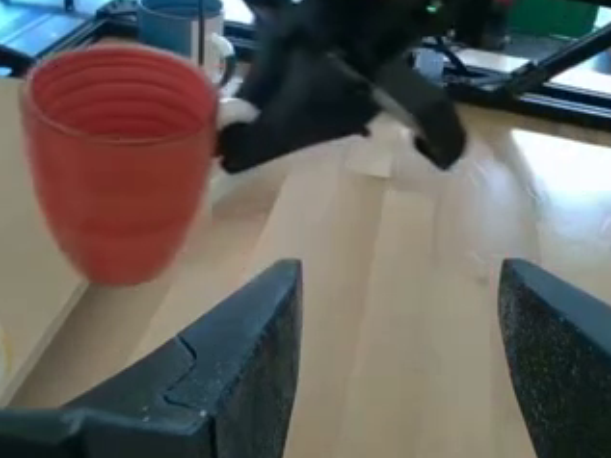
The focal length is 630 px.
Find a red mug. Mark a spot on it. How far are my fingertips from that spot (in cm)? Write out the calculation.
Where the fingertips would meet: at (398, 282), depth ≈ 11.0 cm
Red mug: at (120, 154), depth ≈ 26.1 cm
Forward = object depth − fingertip depth = 26.1 − 11.0 = 15.1 cm
Right of the fingertips ≈ -10.2 cm
Down from the fingertips ≈ -2.7 cm
Total distance = √(forward² + right² + down²) = √(15.1² + (-10.2)² + (-2.7)²) = 18.4 cm
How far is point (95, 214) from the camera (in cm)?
27.9
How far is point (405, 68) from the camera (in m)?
0.285
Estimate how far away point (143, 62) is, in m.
0.327
